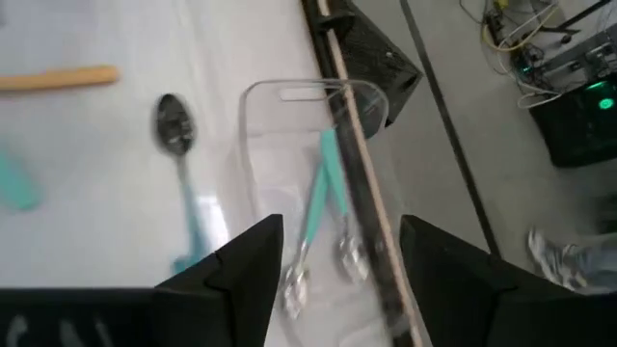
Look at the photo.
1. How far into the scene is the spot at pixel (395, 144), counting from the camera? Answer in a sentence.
The spot at pixel (395, 144) has a depth from the camera of 164.8 centimeters.
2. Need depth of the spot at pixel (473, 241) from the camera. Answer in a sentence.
The distance between the lens and the spot at pixel (473, 241) is 168.4 centimeters.
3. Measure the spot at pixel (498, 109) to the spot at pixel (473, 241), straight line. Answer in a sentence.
The spot at pixel (498, 109) and the spot at pixel (473, 241) sit about 99.3 centimeters from each other.
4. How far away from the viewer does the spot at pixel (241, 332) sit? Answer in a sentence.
The distance between the lens and the spot at pixel (241, 332) is 6.6 centimeters.
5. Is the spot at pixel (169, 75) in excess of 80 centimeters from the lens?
No
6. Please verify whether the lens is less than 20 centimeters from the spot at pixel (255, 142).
No
